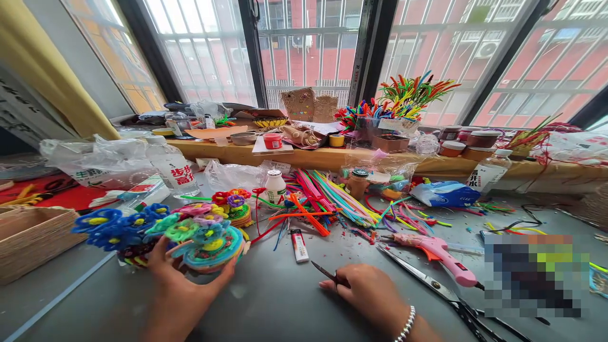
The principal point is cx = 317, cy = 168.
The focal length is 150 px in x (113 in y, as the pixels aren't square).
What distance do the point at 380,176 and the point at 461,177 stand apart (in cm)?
30.3

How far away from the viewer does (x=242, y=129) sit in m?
0.68

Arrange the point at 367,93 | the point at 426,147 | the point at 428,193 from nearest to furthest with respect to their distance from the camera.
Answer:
the point at 428,193, the point at 426,147, the point at 367,93

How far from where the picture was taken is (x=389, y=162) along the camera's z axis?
499 millimetres

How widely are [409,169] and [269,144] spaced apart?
0.46 meters

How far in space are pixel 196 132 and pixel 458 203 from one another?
3.279 feet

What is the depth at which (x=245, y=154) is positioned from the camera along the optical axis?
0.61 meters

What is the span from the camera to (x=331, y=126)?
2.866 feet

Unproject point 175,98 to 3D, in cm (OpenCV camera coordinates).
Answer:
(-107.1, -70.4, 113.3)

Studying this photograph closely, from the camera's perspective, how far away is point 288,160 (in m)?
0.58

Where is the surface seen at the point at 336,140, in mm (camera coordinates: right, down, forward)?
(77, -150, 595)

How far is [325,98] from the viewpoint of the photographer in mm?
1015

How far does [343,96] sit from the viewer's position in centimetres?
99.5

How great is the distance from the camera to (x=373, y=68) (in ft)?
2.83

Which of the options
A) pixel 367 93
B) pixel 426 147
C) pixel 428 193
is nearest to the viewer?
pixel 428 193

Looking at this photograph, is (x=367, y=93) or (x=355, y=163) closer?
(x=355, y=163)

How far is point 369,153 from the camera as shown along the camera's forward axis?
0.50 m

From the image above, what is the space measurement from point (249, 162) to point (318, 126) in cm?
48.1

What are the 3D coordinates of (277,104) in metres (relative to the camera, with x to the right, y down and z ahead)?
(-0.288, -0.615, 1.088)

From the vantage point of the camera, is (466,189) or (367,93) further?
(367,93)

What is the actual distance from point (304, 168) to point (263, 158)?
0.570 feet

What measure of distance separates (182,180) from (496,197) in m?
1.02
